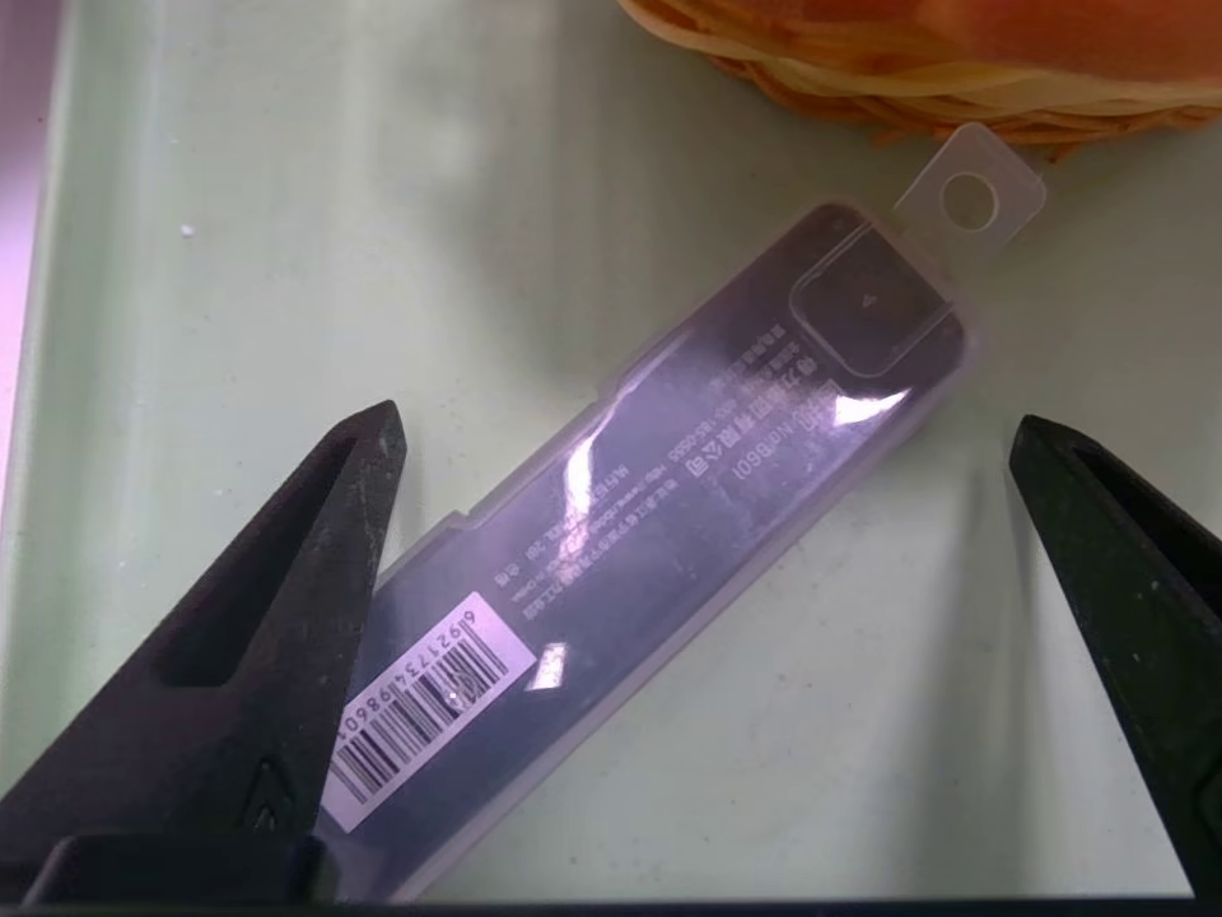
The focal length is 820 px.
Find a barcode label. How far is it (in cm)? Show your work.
Position in the image: (460, 666)
Opposite edges: (379, 676), (443, 747)
Apparent span = √((443 − 379)² + (747 − 676)²) = 96 px
Real span ≈ 1.3 cm
Depth = focal length × real span ÷ apparent span = 820 × 1.3 ÷ 96 = 11.1 cm
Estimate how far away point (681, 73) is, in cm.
14.6
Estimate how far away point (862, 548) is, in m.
0.131
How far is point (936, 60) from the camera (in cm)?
8.7
